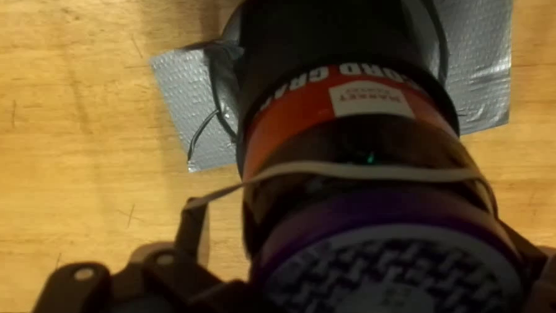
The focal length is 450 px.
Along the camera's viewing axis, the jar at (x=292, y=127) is 131 millimeters out.
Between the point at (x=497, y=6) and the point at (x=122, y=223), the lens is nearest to the point at (x=497, y=6).
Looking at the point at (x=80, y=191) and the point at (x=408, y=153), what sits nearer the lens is the point at (x=408, y=153).
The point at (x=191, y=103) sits 230 millimeters from the camera.
